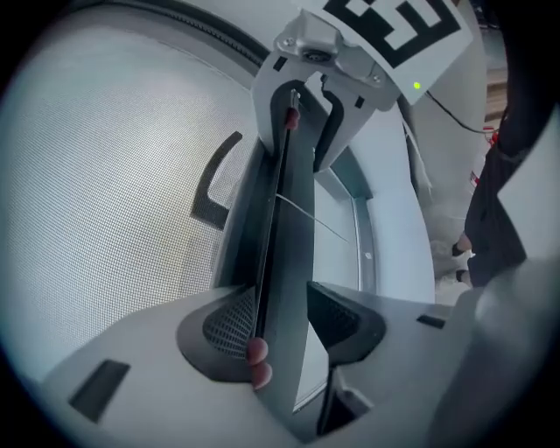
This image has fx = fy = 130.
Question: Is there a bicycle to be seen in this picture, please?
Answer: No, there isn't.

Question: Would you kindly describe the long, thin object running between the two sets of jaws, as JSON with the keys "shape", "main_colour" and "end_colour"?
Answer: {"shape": "long thin rod", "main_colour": "black", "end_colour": "reddish pink"}

Question: Is the spot at pixel (389, 247) further away from the camera than the spot at pixel (323, 329)? (Y/N)
Answer: Y

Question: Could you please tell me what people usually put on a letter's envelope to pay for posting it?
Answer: A postage stamp.

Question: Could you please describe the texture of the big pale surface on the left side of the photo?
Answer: It is covered in a fine, regular grid of tiny dots, like a mesh.

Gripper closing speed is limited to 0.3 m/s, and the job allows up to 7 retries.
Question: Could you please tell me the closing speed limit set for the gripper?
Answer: The gripper's closing speed is limited to 0.3 m/s.

Question: how far away is the bar at pixel (282, 263) from the camera in this shot
No need to be exact. Say it as you would aloud.
Answer: Twelve centimetres

